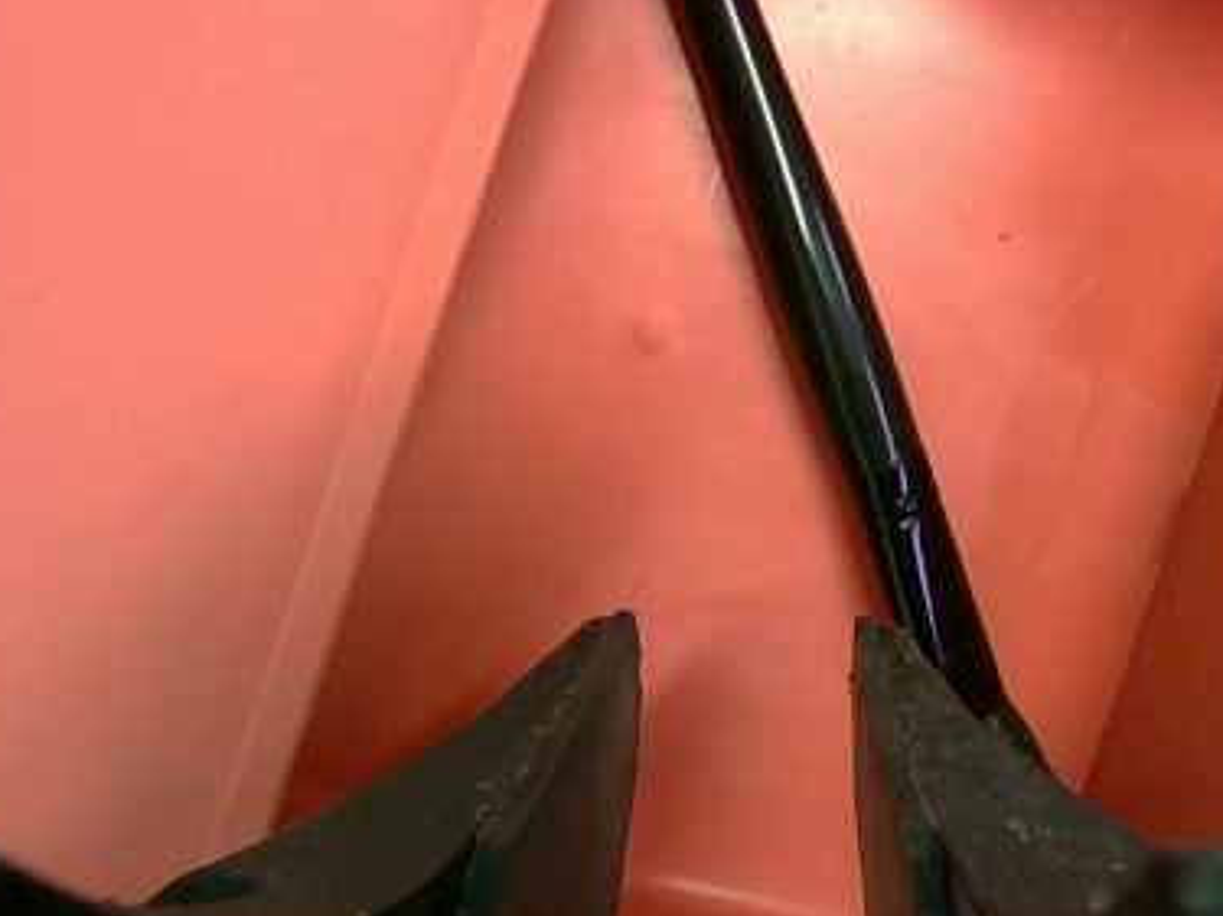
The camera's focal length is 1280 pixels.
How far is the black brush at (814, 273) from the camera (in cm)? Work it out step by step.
Actual size ≈ 1.4 cm
Edge pixels: (771, 290), (857, 257)
Size in the image = √((857 - 771)² + (290 - 257)²) = 92 px
Depth = focal length · actual size / size in the image = 1280 · 1.4 / 92 = 19.5 cm
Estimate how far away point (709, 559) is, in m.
0.211
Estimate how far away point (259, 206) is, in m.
0.133
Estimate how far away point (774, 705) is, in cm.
21.6
